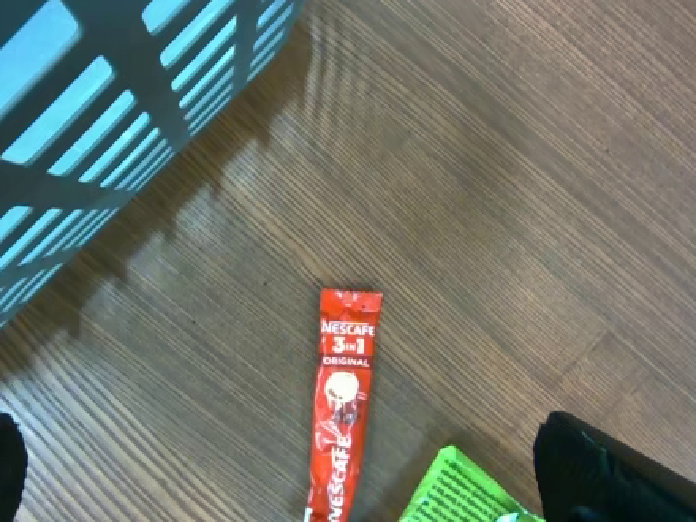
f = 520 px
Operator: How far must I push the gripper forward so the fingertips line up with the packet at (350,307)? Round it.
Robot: 17 cm
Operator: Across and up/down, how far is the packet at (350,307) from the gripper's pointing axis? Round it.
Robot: right by 4 cm, down by 8 cm
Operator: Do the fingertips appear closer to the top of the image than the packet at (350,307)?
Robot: no
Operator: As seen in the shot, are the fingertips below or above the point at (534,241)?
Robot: below
